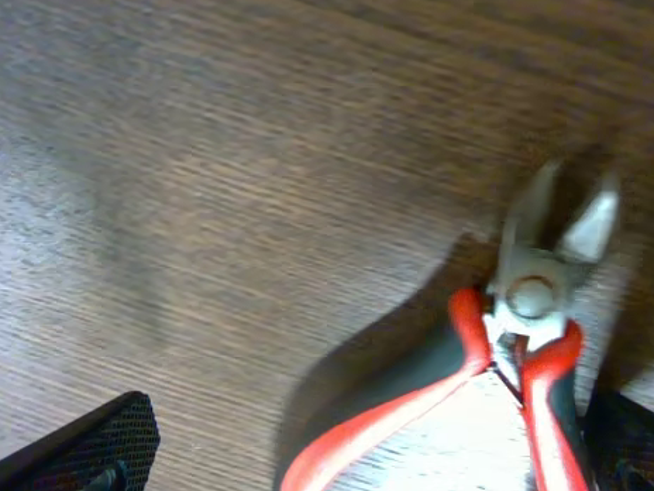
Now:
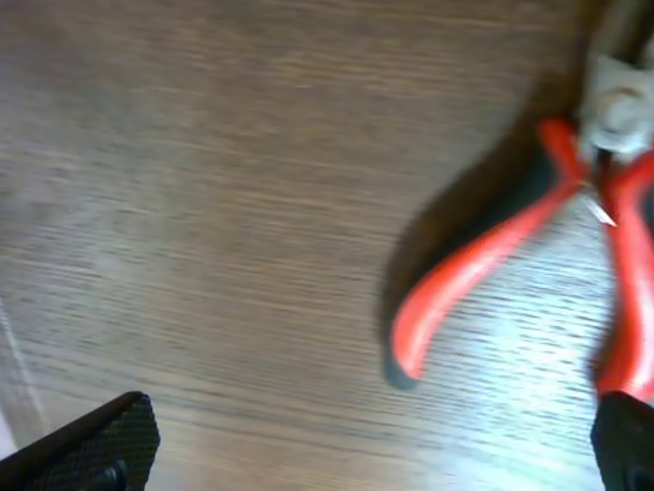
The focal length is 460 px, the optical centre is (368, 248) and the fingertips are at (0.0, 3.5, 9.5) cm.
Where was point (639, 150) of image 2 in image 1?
[550, 336]
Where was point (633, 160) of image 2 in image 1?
[544, 345]
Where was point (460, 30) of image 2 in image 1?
[373, 174]
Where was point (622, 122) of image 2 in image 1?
[534, 309]
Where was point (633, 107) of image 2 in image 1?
[546, 296]
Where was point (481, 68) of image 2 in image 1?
[393, 216]
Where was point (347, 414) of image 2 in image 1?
out of view
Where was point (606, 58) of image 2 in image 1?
[522, 245]
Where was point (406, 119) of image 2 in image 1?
[306, 250]
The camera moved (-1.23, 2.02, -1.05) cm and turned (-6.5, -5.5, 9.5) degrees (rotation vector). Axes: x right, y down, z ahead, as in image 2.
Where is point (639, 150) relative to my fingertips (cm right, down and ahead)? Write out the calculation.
Match in image 1: (550, 336)
Lens distortion: small
Corrected for the turn = (550, 336) rotated by (6.5, 5.5, -9.5) degrees = (609, 250)
Parallax in y = 250 - 150 = 100 px
Pixels from centre = 250 - 248 = 2 px
Depth = (focal length * move down - pixels from centre * move ahead) / parallax = (460 * 2.02 - 2 * (-1.05)) / 100 = (929.2 - (-2.1)) / 100 = 931.3 / 100 = 9.3 cm
Right of the camera = (x - centre x) * depth / focal length = (639 - 368) * 9.3 / 460 = 5.5 cm
Down from the camera = (y - centre y) * depth / focal length = (150 - 248) * 9.3 / 460 = -2.0 cm
Offset = (right, down, depth) - fingertips = (5.5, -2.0, 9.3) - (0.0, 3.5, 9.5) = (5.5, -5.5, -0.2) cm
Would the fingertips close on that exact spot? no
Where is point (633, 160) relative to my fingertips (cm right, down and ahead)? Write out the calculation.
Match in image 1: (544, 345)
Lens distortion: small
Corrected for the turn = (544, 345) rotated by (6.5, 5.5, -9.5) degrees = (604, 260)
Parallax in y = 260 - 160 = 100 px
Pixels from centre = 260 - 248 = 12 px
Depth = (focal length * move down - pixels from centre * move ahead) / parallax = (460 * 2.02 - 12 * (-1.05)) / 100 = (929.2 - (-12.6)) / 100 = 941.8 / 100 = 9.4 cm
Right of the camera = (x - centre x) * depth / focal length = (633 - 368) * 9.4 / 460 = 5.4 cm
Down from the camera = (y - centre y) * depth / focal length = (160 - 248) * 9.4 / 460 = -1.8 cm
Offset = (right, down, depth) - fingertips = (5.4, -1.8, 9.4) - (0.0, 3.5, 9.5) = (5.4, -5.3, -0.1) cm
Would the fingertips close on that exact spot? no
